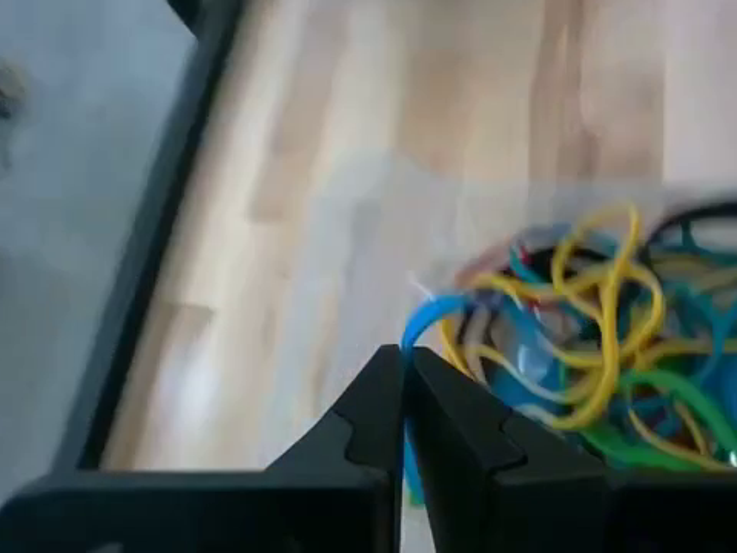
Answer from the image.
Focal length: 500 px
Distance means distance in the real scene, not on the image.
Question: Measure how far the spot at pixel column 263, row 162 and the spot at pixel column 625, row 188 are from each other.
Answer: ~0.205 metres

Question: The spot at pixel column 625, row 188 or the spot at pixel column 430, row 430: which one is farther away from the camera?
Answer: the spot at pixel column 625, row 188

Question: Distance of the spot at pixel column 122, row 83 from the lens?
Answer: ~1.947 metres

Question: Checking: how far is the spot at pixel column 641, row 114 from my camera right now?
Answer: ~0.228 metres

